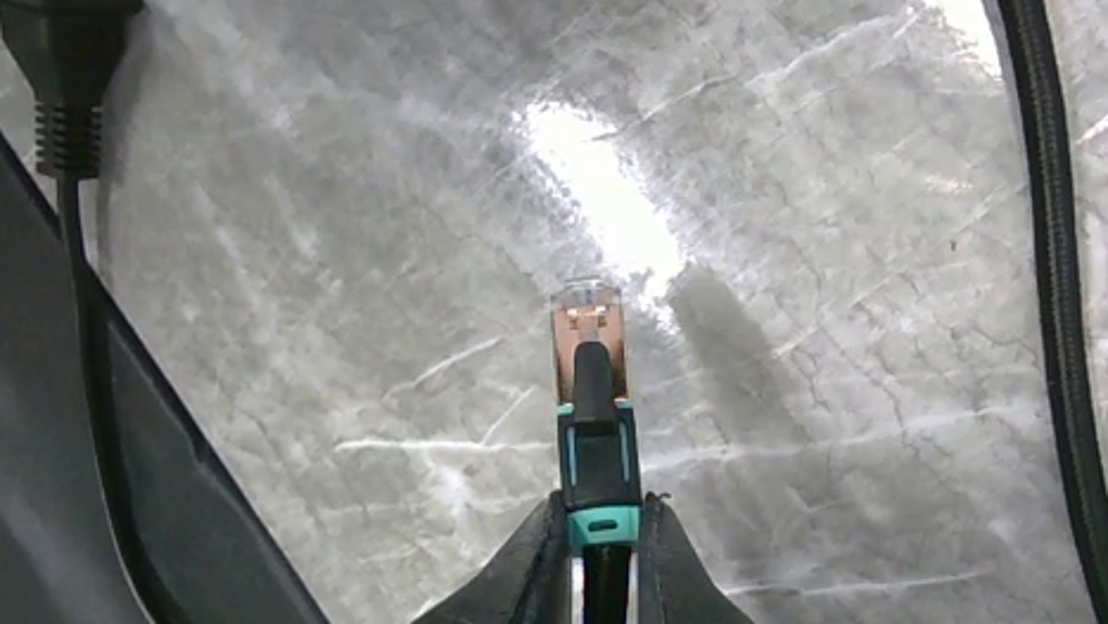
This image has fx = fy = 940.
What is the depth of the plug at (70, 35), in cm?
19.4
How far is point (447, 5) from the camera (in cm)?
18.8
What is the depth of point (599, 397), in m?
0.141
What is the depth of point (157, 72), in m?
0.211
